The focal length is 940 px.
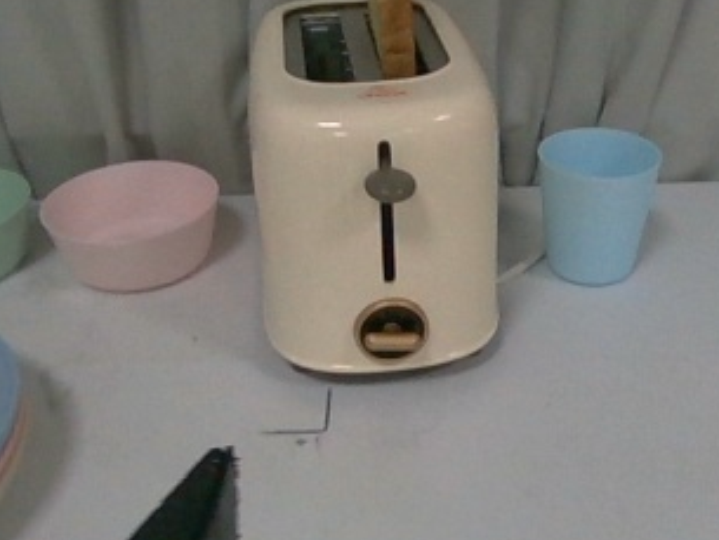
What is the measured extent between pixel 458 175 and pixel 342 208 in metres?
0.061

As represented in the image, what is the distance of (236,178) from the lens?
2.340 ft

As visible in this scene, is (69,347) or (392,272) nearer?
(392,272)

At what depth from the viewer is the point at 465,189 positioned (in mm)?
483

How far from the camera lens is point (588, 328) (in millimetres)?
575

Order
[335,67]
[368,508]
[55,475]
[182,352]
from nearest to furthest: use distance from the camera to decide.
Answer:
1. [368,508]
2. [55,475]
3. [335,67]
4. [182,352]

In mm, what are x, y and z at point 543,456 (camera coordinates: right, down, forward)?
(94, 95, 481)

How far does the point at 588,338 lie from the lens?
56.8 cm

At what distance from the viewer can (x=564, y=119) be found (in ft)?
2.245

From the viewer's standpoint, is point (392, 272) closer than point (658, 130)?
Yes

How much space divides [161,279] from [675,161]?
39.4cm

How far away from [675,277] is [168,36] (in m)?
0.382

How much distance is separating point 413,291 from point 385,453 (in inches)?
3.38

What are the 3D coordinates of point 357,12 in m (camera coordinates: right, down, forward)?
(-0.001, -0.168, 0.611)

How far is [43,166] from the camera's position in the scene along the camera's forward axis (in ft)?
2.348

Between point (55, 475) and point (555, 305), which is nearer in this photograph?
point (55, 475)

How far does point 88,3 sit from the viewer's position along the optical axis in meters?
0.637

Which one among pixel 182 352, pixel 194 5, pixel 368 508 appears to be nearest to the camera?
pixel 368 508

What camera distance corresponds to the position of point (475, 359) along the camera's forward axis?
55.2cm

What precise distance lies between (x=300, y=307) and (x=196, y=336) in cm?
10.3

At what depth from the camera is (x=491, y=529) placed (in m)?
0.439

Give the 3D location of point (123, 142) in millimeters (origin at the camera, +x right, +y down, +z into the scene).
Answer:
(-176, -95, 702)

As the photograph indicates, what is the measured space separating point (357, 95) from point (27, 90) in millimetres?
320
